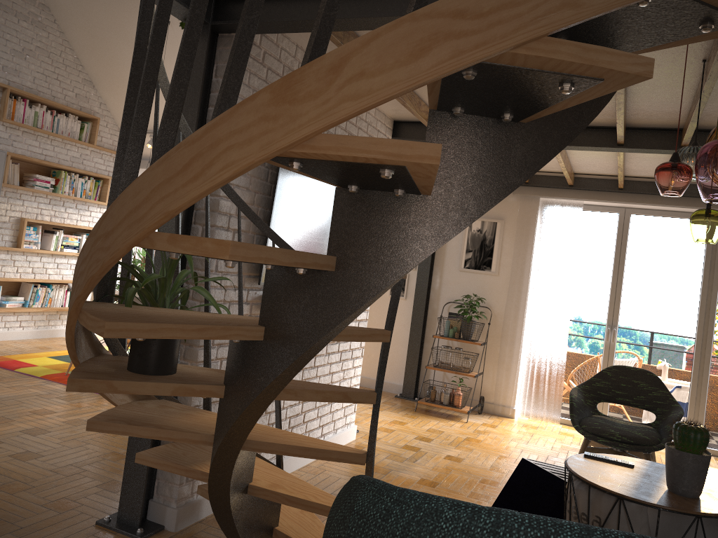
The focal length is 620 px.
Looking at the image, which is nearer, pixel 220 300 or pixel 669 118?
pixel 220 300

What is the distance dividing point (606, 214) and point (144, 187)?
5758mm

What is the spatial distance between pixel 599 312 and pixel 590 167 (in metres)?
1.52

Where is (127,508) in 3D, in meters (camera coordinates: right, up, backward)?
(-1.06, -1.21, -2.84)

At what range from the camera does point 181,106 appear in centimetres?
151

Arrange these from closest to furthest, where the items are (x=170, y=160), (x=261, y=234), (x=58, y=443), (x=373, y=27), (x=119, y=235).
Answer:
(x=170, y=160)
(x=119, y=235)
(x=373, y=27)
(x=261, y=234)
(x=58, y=443)

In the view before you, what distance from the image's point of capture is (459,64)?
1143 millimetres

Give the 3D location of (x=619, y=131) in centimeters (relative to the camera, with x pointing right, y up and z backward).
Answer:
(165, 70, -392)

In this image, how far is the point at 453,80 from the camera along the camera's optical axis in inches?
53.9

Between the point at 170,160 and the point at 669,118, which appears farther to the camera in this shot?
the point at 669,118

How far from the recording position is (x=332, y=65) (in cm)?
119

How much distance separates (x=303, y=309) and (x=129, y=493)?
1734 millimetres

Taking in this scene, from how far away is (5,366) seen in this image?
18.4ft

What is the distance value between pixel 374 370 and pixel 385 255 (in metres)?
5.43

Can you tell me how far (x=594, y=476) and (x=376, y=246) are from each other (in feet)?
5.05

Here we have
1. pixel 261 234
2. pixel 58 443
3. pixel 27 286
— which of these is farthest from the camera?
pixel 27 286

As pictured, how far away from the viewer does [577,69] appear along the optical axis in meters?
1.21

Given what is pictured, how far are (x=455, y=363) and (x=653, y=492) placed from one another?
3719 mm

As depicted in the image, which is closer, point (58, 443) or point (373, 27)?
point (373, 27)

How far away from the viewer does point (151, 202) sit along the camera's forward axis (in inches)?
53.7

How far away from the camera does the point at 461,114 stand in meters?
1.58

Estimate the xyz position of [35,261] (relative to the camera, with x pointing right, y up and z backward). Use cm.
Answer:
(-373, -22, -717)

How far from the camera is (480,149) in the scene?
1628 millimetres
